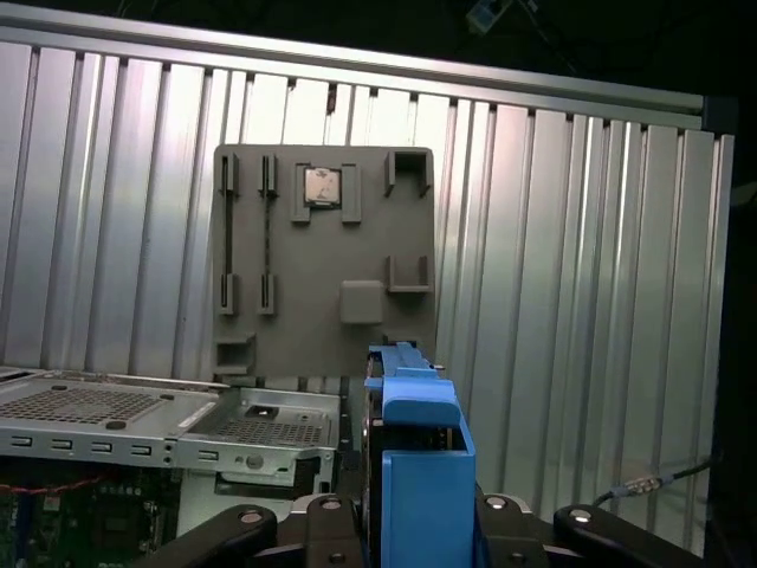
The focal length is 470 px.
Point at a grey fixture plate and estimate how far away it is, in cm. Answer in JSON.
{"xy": [325, 262], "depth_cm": 44.0}
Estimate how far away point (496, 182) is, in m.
0.463
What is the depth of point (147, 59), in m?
0.443
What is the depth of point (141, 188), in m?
0.437
